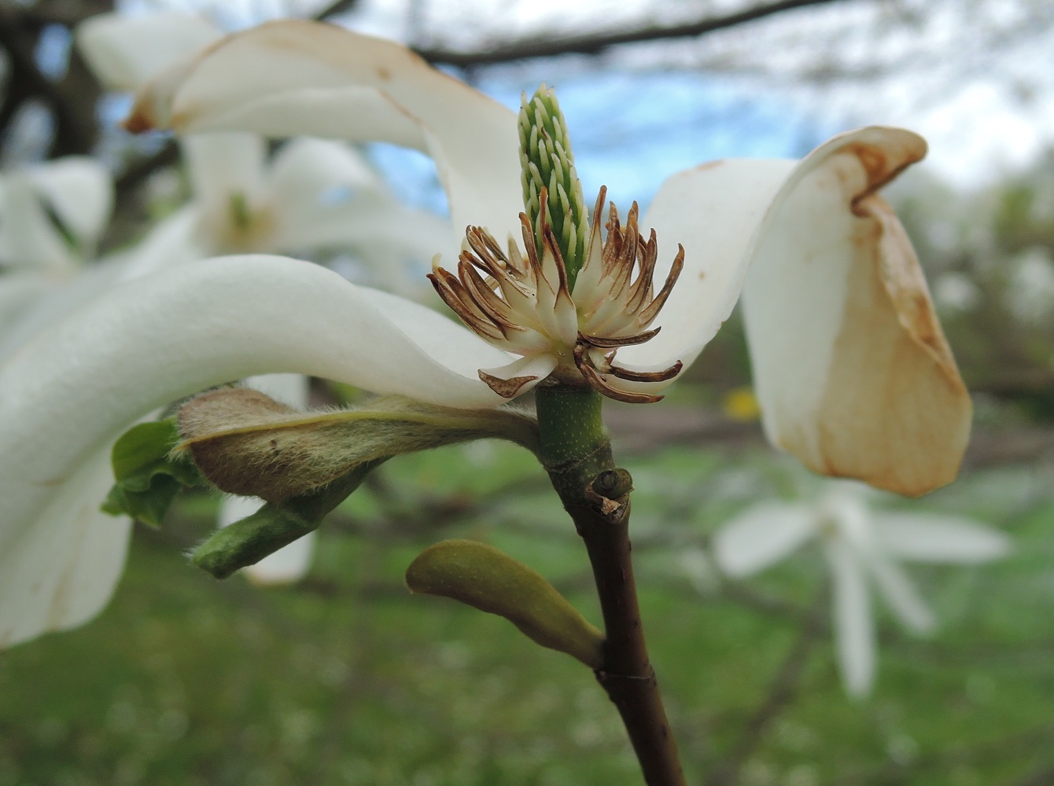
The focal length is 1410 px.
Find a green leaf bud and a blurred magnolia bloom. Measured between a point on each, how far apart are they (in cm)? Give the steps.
Green leaf bud: at (322, 438), depth ≈ 11.7 cm
Blurred magnolia bloom: at (223, 212), depth ≈ 27.0 cm
Gap across the image ≈ 5.6 cm
Depth gap = 27.0 − 11.7 = 15.3 cm
Total distance = √(gap across the image² + depth gap²) = √(5.6² + 15.3²) = 16.3 cm
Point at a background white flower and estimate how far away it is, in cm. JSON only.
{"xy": [857, 560], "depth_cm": 46.7}
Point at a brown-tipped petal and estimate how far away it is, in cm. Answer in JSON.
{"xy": [852, 327], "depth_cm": 14.1}
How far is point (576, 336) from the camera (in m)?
0.121
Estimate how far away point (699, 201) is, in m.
0.142
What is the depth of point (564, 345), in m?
0.121
